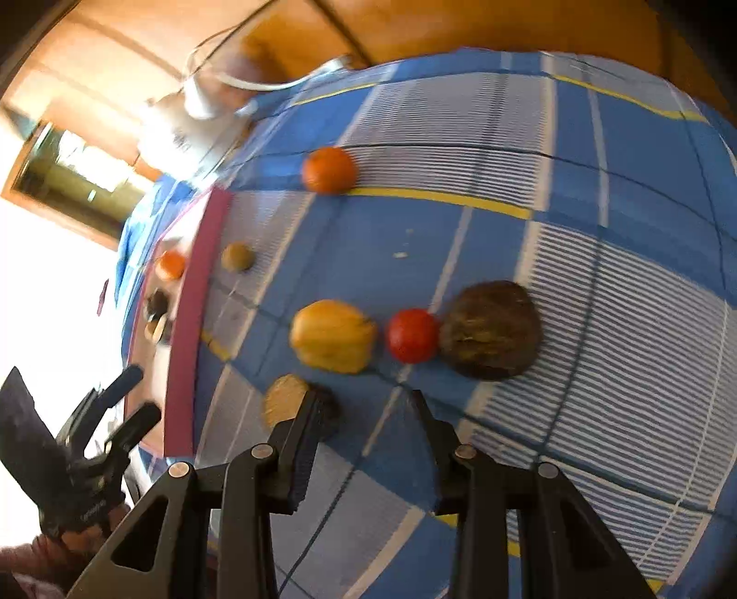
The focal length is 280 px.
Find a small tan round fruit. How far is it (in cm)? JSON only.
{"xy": [236, 258], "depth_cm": 21.8}
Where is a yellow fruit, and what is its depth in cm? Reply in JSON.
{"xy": [331, 335], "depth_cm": 13.7}
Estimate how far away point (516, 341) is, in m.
0.098
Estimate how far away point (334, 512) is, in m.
0.135
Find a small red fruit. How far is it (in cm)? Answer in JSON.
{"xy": [413, 329], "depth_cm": 12.3}
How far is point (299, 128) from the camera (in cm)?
26.8
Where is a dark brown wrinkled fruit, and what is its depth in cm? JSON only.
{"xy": [489, 329], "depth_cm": 10.2}
